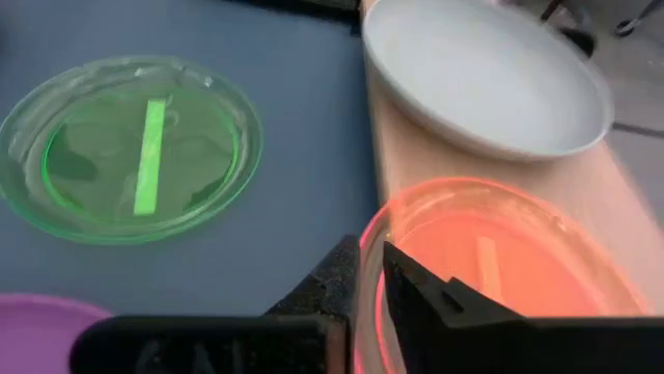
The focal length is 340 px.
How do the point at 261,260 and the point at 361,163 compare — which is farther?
the point at 361,163

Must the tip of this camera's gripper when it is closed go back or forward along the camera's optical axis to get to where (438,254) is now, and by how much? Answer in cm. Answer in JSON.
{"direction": "forward", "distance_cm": 7.0}

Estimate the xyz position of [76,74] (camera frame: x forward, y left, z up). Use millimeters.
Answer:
(251, 194, 86)

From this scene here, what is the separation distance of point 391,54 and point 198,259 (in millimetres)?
201

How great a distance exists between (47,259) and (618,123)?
2.510 m

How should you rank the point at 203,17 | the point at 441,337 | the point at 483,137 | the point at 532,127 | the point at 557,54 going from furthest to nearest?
1. the point at 203,17
2. the point at 557,54
3. the point at 532,127
4. the point at 483,137
5. the point at 441,337

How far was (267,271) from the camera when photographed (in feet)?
0.656

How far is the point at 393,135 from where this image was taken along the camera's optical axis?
0.732 feet

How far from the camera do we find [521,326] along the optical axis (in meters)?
0.038

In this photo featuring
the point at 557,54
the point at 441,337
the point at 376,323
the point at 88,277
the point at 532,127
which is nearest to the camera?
the point at 441,337

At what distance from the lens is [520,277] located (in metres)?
0.181

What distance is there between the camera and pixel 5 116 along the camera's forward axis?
22.0 centimetres

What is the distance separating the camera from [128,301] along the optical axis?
17.6cm

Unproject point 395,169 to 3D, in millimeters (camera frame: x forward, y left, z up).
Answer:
(208, -39, 12)

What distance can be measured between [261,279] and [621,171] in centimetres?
27.3

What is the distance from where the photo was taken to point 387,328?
0.155 m

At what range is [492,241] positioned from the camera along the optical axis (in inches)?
7.49

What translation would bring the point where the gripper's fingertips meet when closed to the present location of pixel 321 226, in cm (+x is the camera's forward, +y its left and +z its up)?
(11.5, 1.8, -0.7)

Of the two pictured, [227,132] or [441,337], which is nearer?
[441,337]

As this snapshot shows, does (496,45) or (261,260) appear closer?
(261,260)

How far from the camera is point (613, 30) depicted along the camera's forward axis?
8.504 feet

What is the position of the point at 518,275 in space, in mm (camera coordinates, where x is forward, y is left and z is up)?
(181, -101, -47)

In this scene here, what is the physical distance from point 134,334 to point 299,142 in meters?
0.230

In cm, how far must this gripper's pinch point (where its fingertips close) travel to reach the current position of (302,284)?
4.1

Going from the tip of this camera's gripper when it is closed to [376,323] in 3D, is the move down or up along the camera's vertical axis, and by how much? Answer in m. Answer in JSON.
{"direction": "down", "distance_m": 0.044}

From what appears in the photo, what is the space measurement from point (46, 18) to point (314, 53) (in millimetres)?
227

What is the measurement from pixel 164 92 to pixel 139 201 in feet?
0.320
